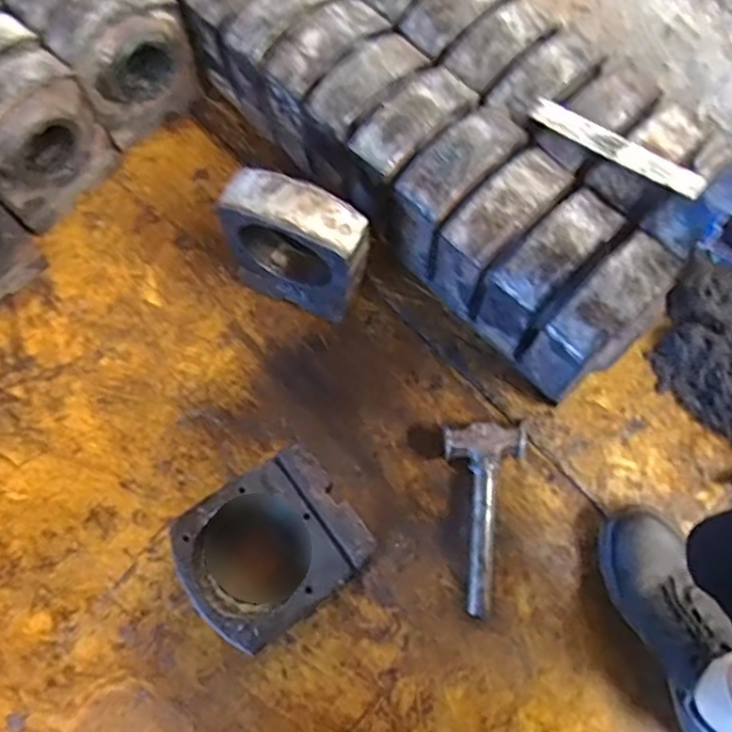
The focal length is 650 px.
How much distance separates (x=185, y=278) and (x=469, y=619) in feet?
1.84

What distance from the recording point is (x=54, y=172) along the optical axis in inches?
32.68

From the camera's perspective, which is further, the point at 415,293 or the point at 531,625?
the point at 415,293

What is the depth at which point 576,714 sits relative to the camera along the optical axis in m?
0.71

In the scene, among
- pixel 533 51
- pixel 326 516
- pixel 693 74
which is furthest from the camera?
pixel 693 74

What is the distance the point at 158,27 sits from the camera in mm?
827

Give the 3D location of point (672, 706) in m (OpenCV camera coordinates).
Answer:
(0.326, 0.362, 0.692)

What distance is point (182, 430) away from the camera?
809 millimetres

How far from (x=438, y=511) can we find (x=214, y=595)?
0.27m

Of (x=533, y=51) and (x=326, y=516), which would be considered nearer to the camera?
(x=326, y=516)

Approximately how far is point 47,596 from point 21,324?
0.35 metres

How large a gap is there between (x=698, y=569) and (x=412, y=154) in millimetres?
503

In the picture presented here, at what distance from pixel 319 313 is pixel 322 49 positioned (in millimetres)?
316

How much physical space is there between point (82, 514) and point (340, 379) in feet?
1.15

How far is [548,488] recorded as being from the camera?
0.79m

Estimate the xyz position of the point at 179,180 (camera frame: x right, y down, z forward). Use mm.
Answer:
(-268, -266, 930)

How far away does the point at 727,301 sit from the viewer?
821 mm

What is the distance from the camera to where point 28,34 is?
2.619ft

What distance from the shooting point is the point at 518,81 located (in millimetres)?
771

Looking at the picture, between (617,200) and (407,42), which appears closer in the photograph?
(617,200)

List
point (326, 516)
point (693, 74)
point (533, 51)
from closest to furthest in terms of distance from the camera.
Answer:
point (326, 516) → point (533, 51) → point (693, 74)

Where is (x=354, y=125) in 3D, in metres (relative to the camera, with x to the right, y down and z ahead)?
(-0.014, -0.278, 0.751)

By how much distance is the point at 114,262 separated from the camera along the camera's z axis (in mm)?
883
